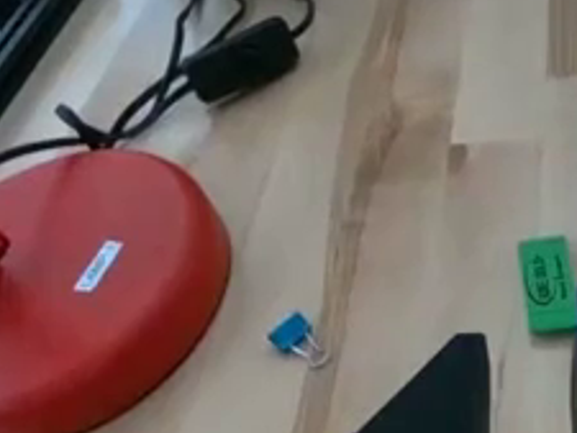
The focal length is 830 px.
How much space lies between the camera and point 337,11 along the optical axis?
492 mm

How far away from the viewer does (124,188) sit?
1.283 feet

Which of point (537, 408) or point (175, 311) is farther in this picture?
point (175, 311)

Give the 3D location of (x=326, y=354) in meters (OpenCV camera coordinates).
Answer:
(0.016, 0.054, 0.326)

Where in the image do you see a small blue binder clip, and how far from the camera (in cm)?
(296, 342), 33.1 cm

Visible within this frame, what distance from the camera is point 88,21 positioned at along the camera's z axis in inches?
22.12

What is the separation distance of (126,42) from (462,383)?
0.474 m

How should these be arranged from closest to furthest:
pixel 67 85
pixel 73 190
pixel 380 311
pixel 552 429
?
pixel 552 429 < pixel 380 311 < pixel 73 190 < pixel 67 85

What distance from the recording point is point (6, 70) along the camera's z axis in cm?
52.9

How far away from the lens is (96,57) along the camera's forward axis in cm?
52.9

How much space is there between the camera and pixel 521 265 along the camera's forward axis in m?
0.316

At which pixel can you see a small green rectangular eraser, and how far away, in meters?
[547, 288], 0.304 meters

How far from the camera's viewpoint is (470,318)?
1.031ft

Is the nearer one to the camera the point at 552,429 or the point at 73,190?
the point at 552,429

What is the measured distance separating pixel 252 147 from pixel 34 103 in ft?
0.505

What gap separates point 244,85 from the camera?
18.01 inches

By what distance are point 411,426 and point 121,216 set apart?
314 millimetres

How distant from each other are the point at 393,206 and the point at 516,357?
99mm

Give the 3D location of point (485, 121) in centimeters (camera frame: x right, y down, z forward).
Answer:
(9.5, -4.5, 38.8)
